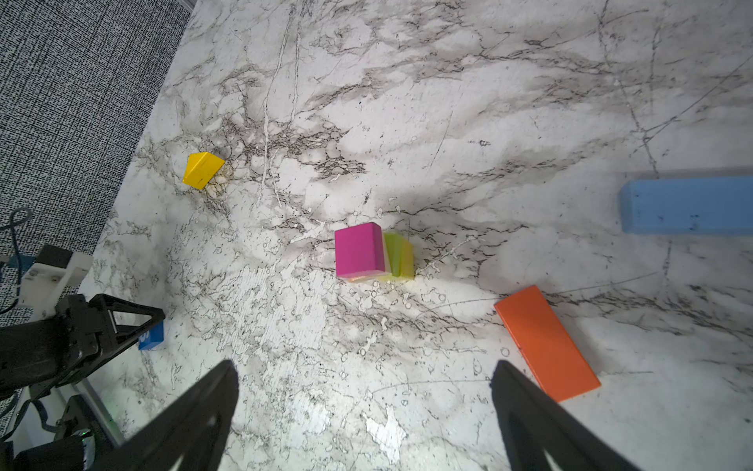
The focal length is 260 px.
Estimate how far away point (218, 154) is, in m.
0.400
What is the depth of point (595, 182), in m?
0.184
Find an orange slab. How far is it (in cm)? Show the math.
Pixel: (546, 342)
Edge pixels: (524, 359), (567, 332)
Apparent span = sqrt((567 - 524)^2 + (359 - 332)^2) = 51 px
Real span: about 3.0 cm
Distance = focal length * real span / apparent span = 260 * 3.0 / 51 = 15.3 cm
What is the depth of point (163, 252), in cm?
40.3
